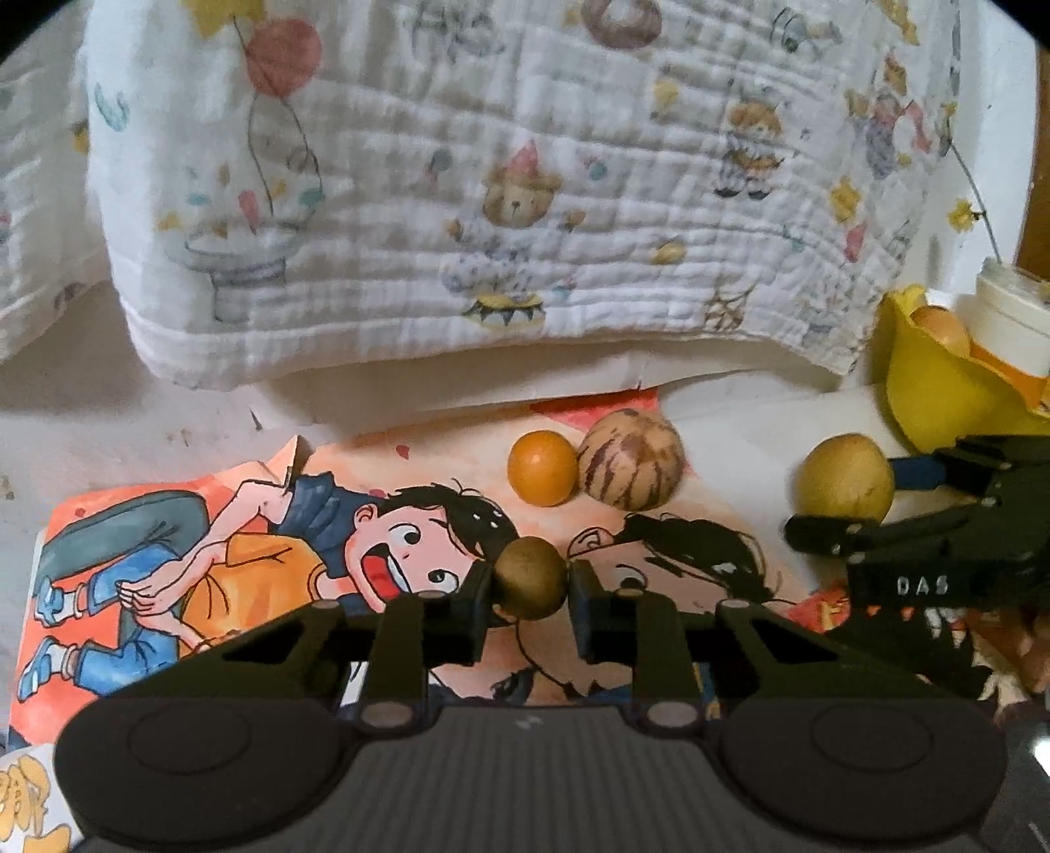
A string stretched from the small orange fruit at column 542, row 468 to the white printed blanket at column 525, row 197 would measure 11.7 cm.
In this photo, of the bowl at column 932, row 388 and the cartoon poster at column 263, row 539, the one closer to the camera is the cartoon poster.
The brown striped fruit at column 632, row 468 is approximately 5.2 cm in width.
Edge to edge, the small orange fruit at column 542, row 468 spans 3.3 cm.
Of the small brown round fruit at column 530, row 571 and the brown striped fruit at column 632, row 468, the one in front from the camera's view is the small brown round fruit.
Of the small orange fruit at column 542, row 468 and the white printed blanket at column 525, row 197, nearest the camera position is the white printed blanket.
